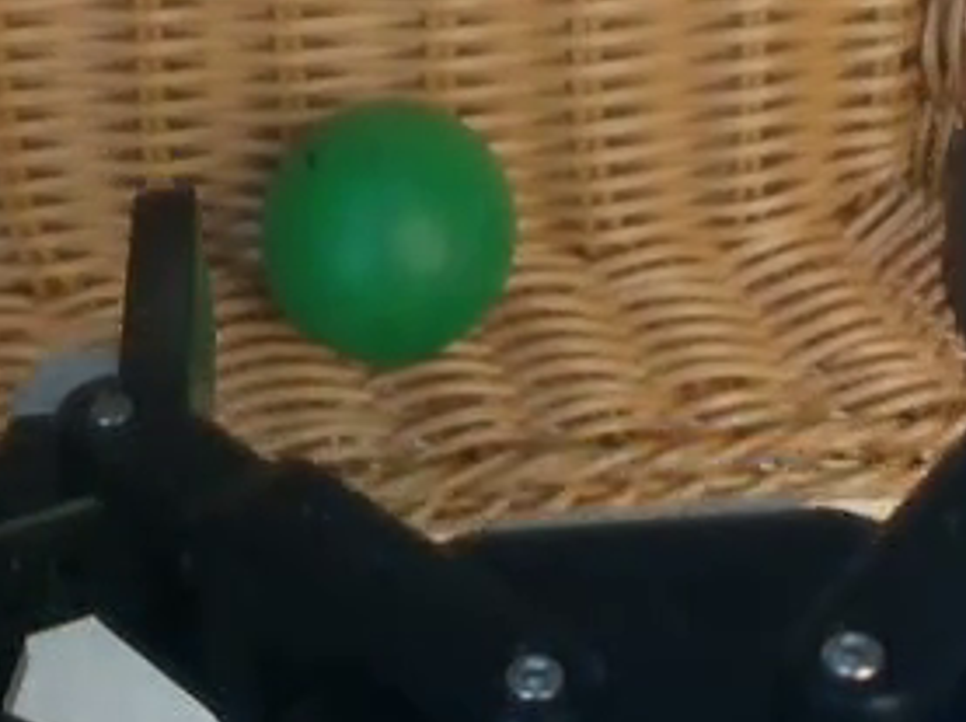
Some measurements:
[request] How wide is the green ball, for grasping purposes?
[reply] That'd be about 0.043 m.
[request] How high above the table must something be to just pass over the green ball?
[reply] It reaches 0.039 m.
